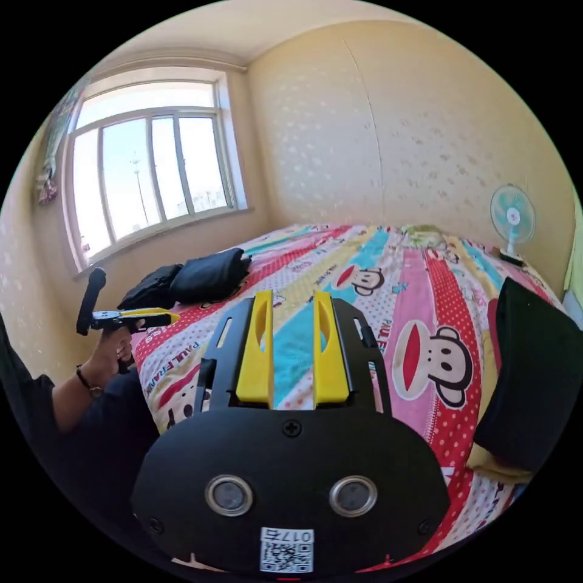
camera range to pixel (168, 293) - 803 millimeters.
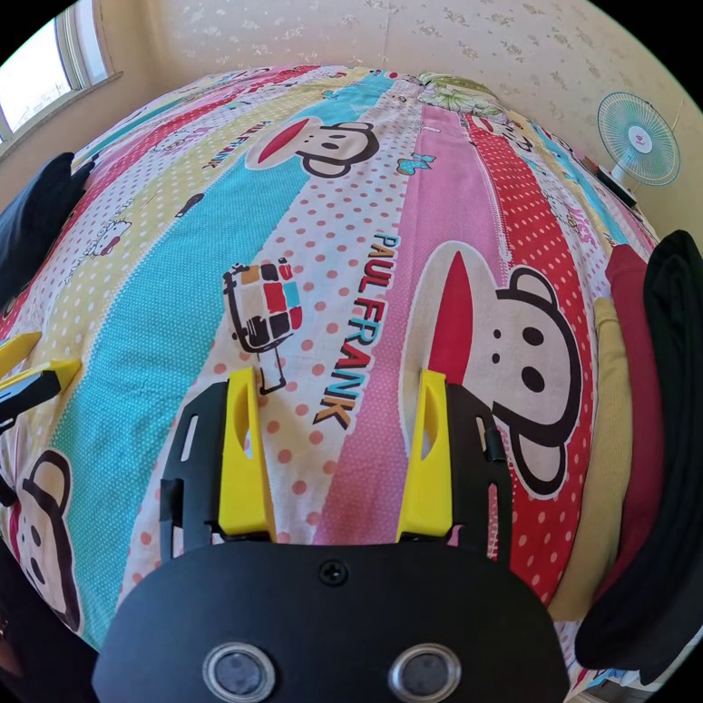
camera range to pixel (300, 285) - 260 millimeters.
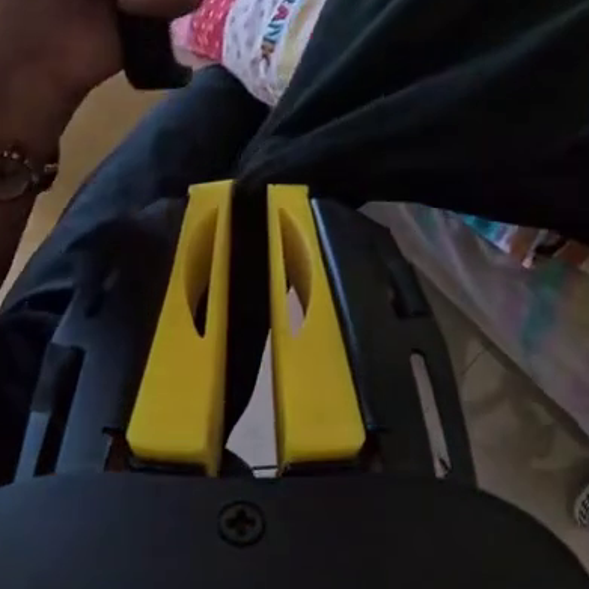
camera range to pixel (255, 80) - 529 millimeters.
